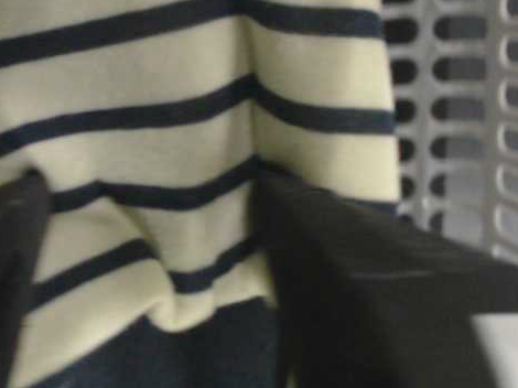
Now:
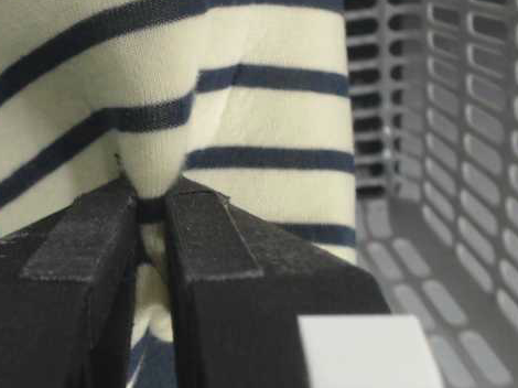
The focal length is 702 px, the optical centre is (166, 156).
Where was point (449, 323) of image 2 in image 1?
out of view
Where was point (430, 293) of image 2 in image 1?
out of view
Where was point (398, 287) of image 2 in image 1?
out of view
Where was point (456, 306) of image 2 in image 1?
out of view
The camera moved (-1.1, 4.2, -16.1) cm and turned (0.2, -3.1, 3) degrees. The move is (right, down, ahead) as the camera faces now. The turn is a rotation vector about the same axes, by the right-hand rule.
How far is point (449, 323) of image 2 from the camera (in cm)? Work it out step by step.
In image 1: out of view, so can't triangulate
Depth ≈ 35.2 cm
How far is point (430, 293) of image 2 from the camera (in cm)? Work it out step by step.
In image 1: out of view, so can't triangulate
Depth ≈ 37.3 cm
